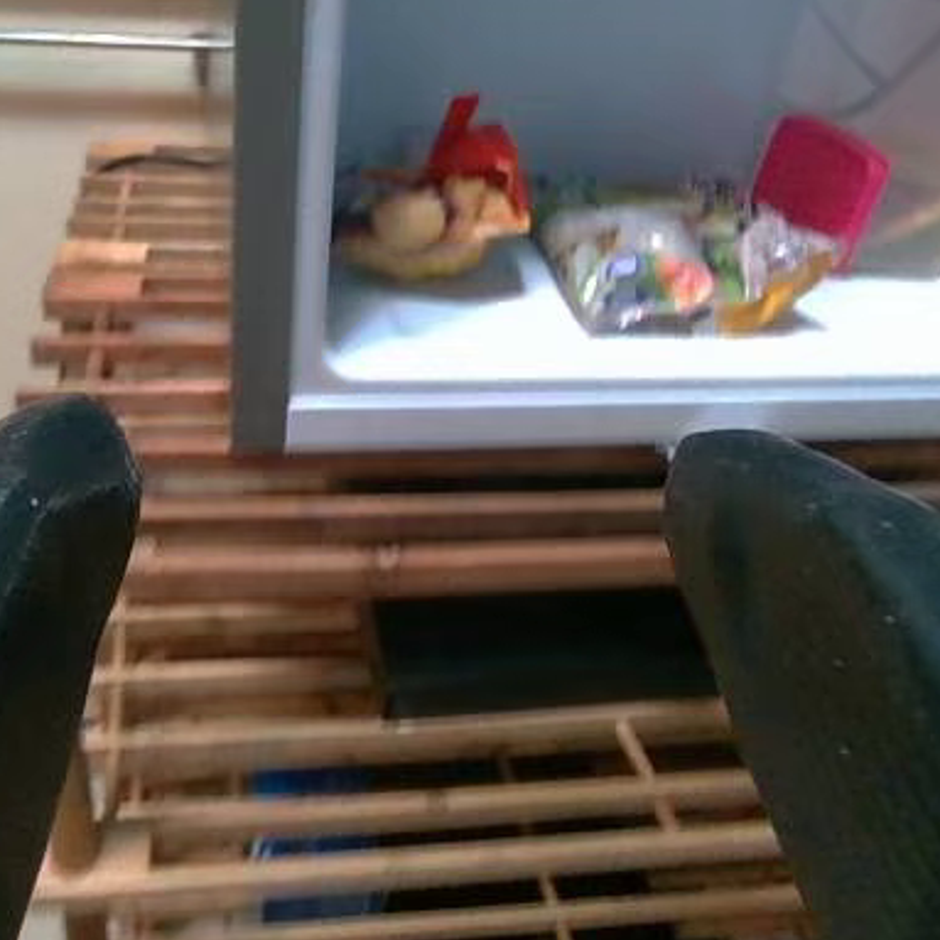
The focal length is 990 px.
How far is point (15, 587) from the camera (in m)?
0.066
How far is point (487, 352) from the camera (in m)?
0.420
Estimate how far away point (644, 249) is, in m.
0.452
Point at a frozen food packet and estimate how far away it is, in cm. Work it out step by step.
Pixel: (629, 268)
Endpoints: (557, 272), (706, 265)
Size in pixels = sqrt((706 - 557)^2 + (272 - 265)^2) = 149 px
Actual size ≈ 6.6 cm
Depth = focal length * actual size / size in pixels = 990 * 6.6 / 149 = 43.9 cm
